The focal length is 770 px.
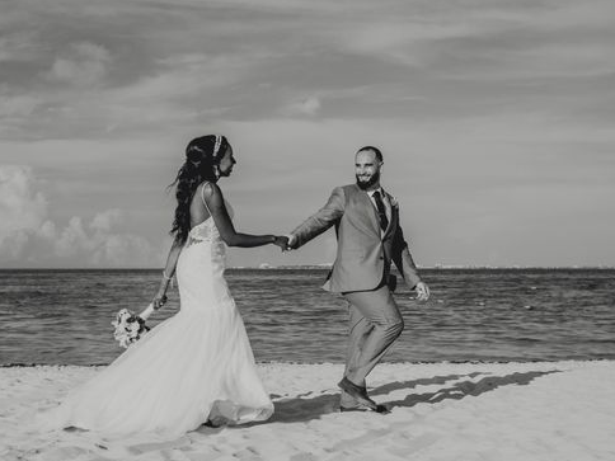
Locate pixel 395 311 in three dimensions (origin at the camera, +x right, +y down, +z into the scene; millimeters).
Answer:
(851, 784, 7464)

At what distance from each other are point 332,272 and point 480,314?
2752 centimetres

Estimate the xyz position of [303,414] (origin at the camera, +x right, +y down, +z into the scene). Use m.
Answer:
(-0.05, 1.87, 7.86)

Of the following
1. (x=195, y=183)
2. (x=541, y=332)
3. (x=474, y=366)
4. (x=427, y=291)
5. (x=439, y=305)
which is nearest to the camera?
(x=195, y=183)

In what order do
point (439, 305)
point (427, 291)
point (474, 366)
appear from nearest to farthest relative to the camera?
point (427, 291), point (474, 366), point (439, 305)

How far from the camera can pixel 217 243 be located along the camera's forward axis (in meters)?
6.47

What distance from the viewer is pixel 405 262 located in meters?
7.91

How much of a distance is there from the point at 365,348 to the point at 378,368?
537 cm

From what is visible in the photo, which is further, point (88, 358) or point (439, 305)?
point (439, 305)

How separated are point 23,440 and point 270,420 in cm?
227

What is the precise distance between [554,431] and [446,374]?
4683mm

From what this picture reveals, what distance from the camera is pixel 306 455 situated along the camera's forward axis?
593cm

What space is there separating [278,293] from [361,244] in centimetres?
4983

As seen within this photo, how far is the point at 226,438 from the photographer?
6298 millimetres

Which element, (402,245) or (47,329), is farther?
(47,329)

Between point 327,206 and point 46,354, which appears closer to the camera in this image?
point 327,206

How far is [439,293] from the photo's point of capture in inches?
2315

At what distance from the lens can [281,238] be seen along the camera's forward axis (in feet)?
22.4

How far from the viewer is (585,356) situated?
18.9 metres

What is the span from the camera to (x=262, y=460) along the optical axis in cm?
571

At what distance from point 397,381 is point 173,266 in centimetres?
518

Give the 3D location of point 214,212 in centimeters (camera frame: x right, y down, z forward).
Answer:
(-77, -15, 630)

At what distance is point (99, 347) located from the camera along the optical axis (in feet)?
63.9
